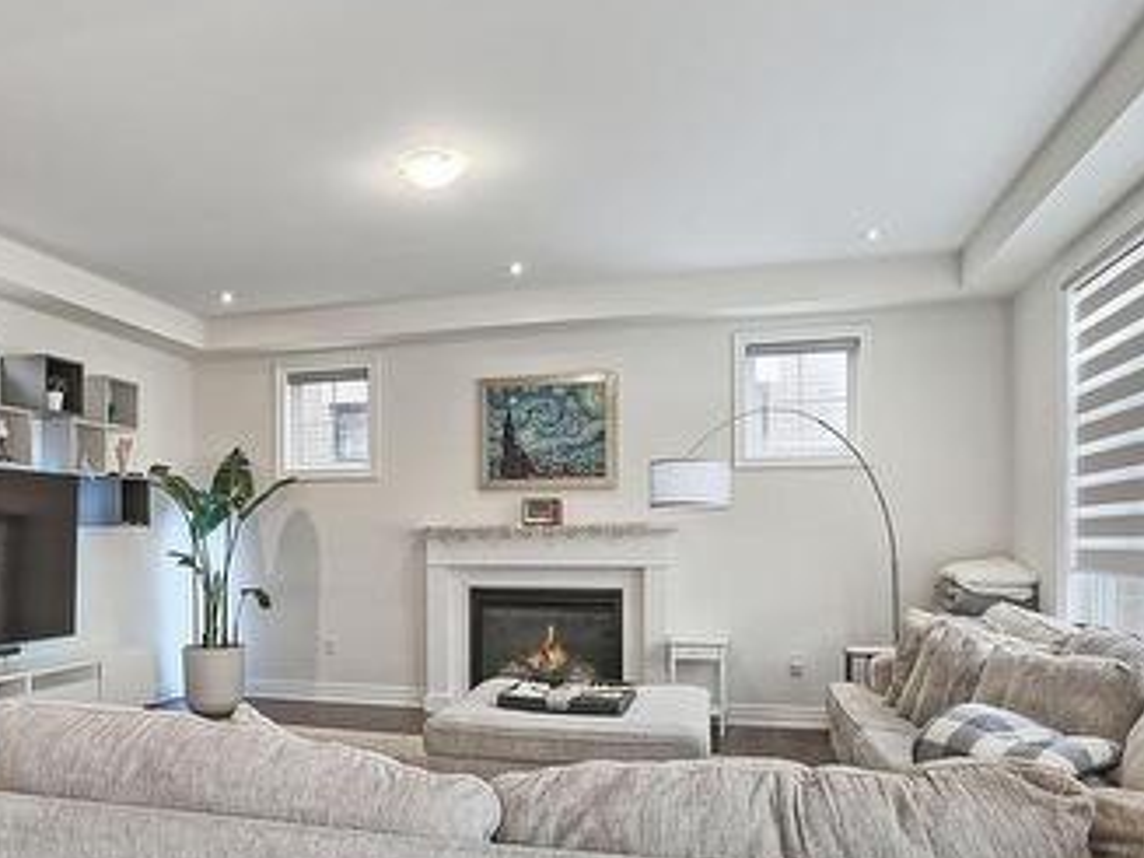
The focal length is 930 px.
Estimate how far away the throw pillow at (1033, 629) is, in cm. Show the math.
Endpoints: (984, 612), (1065, 638)
True size ≈ 35.7 cm
Apparent size = √((1065 - 984)² + (638 - 612)²) = 85 px
Distance = focal length · true size / apparent size = 930 · 35.7 / 85 = 390.6 cm
